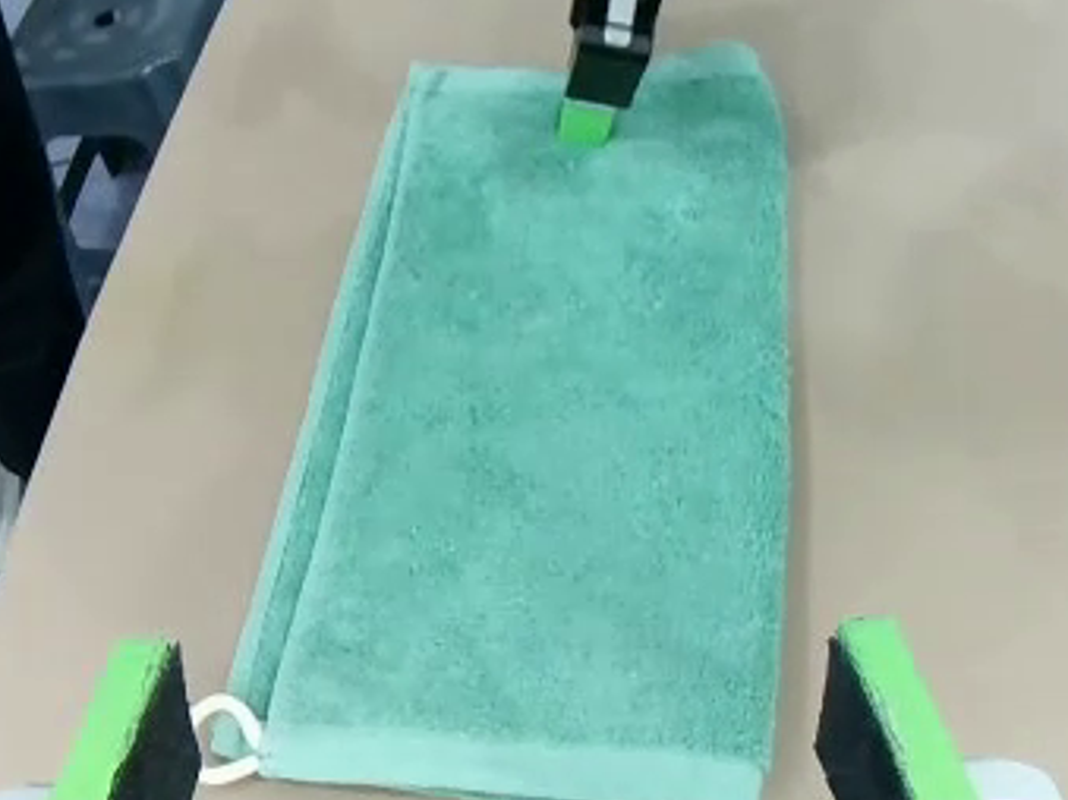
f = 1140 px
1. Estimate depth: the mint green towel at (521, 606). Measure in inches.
15.0
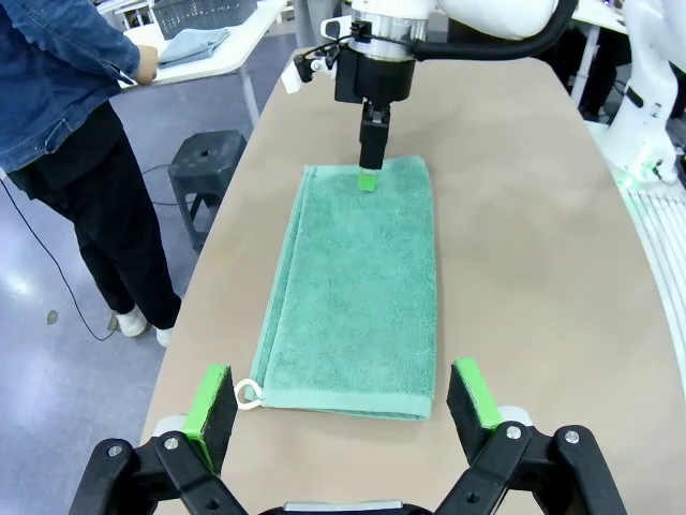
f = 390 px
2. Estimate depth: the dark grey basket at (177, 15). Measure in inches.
37.2
